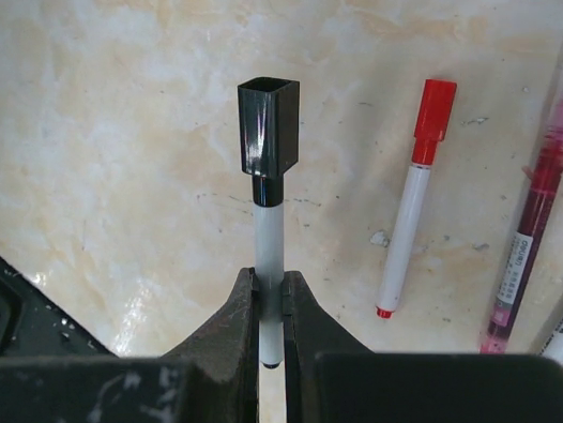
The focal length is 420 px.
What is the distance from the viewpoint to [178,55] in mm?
214

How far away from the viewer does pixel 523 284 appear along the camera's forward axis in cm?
16.8

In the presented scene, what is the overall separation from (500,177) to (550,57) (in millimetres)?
48

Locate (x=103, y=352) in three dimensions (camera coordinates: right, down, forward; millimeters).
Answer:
(-116, 92, 272)

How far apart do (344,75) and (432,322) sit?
0.395 feet

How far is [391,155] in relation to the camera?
186mm

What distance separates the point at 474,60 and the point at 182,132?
5.58 inches

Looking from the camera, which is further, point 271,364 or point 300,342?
point 271,364

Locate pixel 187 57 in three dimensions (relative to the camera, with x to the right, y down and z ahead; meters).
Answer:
(-0.047, -0.077, 0.212)

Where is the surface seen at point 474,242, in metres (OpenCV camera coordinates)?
(0.084, 0.014, 0.180)

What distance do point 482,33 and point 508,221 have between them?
0.077m

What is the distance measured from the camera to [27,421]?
0.031 metres

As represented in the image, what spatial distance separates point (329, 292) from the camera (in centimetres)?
20.8

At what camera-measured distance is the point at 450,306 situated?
188mm

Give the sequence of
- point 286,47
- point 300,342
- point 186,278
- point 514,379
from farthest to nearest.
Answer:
point 186,278
point 286,47
point 300,342
point 514,379

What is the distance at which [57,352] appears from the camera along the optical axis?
0.286 m

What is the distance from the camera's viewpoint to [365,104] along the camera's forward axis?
0.610ft

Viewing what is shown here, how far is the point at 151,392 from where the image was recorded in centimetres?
3.4

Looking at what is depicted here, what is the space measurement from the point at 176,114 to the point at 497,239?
16.6 centimetres

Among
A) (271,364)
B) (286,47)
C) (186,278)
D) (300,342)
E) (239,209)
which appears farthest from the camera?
(186,278)

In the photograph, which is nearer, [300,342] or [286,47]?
[300,342]

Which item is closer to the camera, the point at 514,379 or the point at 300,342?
the point at 514,379

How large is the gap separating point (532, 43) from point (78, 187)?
0.244 m
